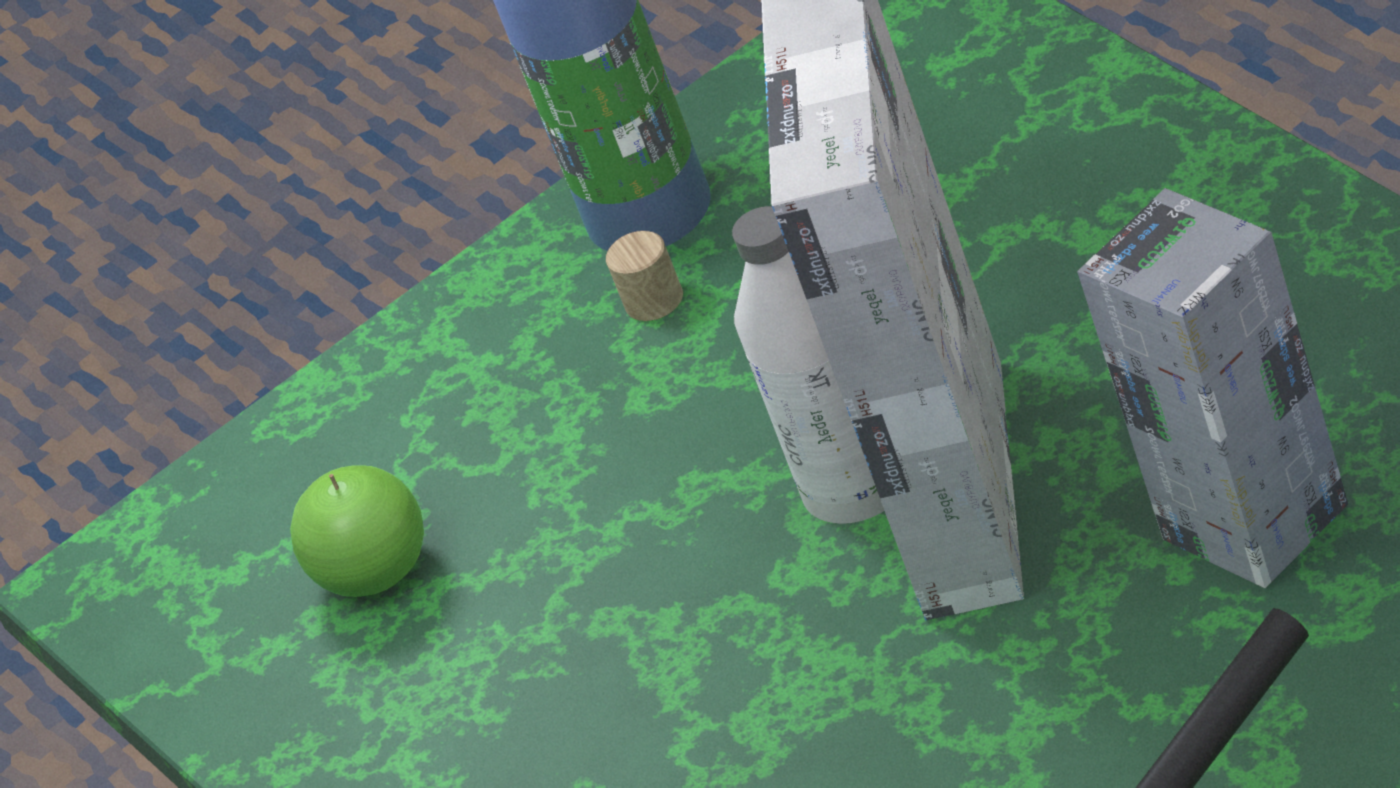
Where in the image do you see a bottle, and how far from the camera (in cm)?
(798, 378), 264.4 cm

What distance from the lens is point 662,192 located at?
290.3cm

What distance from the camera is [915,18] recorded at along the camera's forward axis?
9.882 ft

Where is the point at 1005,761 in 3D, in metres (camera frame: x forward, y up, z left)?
(2.559, -0.185, -0.154)

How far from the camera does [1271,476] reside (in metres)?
2.56

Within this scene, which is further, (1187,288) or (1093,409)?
(1093,409)

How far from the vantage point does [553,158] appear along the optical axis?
445.4cm

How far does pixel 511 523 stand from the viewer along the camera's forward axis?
2.79 m

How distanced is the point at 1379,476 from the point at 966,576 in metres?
0.22

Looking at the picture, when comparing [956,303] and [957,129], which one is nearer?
[956,303]

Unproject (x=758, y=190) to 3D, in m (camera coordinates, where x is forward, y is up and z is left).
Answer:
(2.939, 0.118, -0.034)

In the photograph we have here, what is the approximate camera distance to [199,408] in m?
4.34

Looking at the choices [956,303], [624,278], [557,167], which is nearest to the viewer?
[956,303]

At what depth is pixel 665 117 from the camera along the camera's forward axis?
9.464ft

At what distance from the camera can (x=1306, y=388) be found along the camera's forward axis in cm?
255.8

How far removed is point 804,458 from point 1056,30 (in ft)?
1.32

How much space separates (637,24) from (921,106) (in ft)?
0.65

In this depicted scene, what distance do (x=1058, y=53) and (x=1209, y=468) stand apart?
467 millimetres
